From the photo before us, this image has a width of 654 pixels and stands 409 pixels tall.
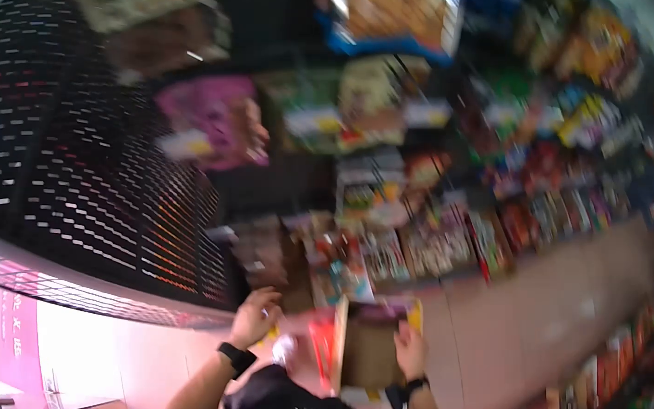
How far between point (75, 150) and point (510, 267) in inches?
78.30

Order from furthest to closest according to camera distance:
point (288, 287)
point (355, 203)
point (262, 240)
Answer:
point (288, 287) > point (262, 240) > point (355, 203)

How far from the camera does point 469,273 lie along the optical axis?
142.0 centimetres

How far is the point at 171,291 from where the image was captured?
21.57 inches

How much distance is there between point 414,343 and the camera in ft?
1.851

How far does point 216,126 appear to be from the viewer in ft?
1.651

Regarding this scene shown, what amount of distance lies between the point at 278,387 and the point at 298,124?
0.524 meters

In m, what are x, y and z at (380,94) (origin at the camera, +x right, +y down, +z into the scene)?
(0.106, -0.217, 0.524)

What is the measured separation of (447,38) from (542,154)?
2.691 feet

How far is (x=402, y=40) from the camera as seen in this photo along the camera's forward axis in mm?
318

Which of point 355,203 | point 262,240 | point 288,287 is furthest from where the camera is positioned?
point 288,287

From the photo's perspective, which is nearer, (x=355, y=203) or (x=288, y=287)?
(x=355, y=203)

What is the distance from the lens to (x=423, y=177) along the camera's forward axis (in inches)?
33.22

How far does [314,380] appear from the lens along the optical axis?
119.9cm

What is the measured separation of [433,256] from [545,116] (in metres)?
0.960

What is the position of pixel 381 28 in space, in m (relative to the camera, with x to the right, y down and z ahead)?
(0.071, -0.223, 0.303)

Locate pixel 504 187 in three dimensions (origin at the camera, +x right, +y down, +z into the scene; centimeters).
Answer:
(70.1, -8.4, 95.8)

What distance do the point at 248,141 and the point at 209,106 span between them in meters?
0.145

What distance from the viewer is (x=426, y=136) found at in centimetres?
72.1

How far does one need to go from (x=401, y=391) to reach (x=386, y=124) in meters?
0.576

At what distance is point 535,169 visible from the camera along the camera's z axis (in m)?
0.896
